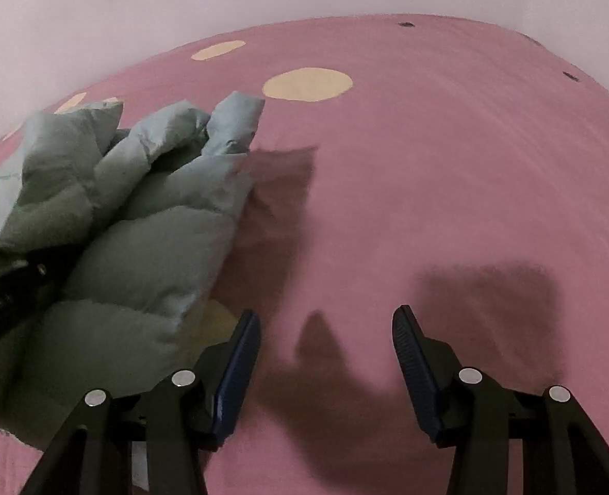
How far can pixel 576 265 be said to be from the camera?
156 millimetres

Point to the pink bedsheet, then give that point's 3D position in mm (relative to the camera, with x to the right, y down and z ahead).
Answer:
(453, 161), at (121, -71, 233)

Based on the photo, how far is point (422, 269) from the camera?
17.6 centimetres

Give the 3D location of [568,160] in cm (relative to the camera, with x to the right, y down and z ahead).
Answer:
(25.3, -8.4, 21.9)

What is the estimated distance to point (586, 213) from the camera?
0.180 metres

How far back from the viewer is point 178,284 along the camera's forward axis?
4.76 inches

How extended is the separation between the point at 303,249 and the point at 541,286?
153mm

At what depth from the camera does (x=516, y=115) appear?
0.270 m

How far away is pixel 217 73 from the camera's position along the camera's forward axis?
0.411m

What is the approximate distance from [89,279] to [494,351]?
200mm

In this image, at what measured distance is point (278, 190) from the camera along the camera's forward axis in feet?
0.769

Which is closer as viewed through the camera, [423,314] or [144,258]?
[144,258]

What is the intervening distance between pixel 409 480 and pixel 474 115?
0.321 metres

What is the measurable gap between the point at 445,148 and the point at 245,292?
0.200 metres

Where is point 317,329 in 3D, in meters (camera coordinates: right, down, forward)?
(0.007, 0.043, 0.163)

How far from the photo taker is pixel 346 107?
0.301 meters

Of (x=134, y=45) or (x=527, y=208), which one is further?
(x=134, y=45)

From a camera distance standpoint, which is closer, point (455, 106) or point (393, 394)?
point (393, 394)
